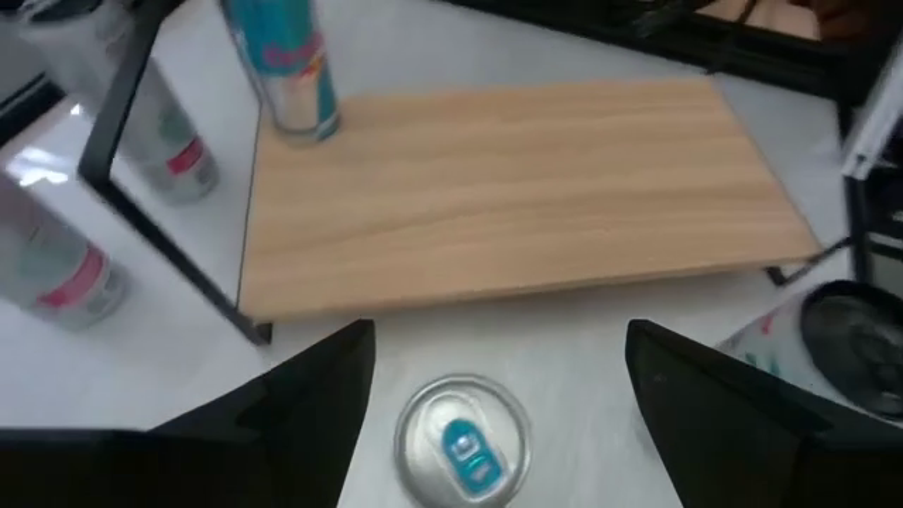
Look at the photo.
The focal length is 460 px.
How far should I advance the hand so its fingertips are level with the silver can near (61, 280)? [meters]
0.158 m
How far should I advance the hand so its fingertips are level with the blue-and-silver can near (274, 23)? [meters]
0.200 m
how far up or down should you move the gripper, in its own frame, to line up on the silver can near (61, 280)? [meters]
down 0.052 m
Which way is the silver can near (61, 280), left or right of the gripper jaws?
left
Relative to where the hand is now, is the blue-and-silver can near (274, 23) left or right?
left
